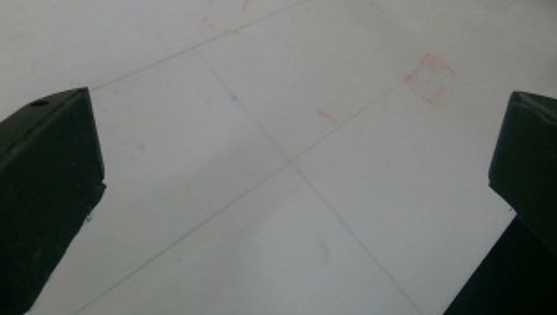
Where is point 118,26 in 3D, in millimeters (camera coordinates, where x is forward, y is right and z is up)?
(225, -94, 78)

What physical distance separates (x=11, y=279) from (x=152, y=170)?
133 millimetres

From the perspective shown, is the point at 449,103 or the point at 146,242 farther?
the point at 449,103

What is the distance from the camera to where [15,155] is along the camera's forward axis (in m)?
0.061

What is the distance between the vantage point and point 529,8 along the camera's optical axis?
14.32 inches

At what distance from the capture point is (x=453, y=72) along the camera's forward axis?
0.948 ft

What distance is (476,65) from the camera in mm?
300

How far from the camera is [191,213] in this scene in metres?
0.187

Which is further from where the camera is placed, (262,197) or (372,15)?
(372,15)

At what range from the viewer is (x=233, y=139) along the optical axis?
212 mm

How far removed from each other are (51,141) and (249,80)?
172 mm

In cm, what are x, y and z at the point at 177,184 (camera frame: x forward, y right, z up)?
(19.1, -4.9, -1.3)

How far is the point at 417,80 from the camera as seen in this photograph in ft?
0.901

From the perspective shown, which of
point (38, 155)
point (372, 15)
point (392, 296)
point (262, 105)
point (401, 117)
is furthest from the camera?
point (372, 15)

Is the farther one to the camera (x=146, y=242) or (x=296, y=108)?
(x=296, y=108)

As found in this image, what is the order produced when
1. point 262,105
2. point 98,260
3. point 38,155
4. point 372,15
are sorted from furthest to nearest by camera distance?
point 372,15
point 262,105
point 98,260
point 38,155

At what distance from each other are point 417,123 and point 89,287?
0.207m

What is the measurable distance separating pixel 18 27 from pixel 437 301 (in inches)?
10.38

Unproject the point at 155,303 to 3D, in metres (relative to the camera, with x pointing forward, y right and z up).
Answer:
(0.165, -0.051, -0.061)

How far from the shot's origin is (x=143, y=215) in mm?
180

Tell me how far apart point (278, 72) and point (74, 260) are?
15.1 centimetres

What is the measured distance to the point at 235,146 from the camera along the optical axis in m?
0.210

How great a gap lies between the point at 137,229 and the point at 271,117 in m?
0.095
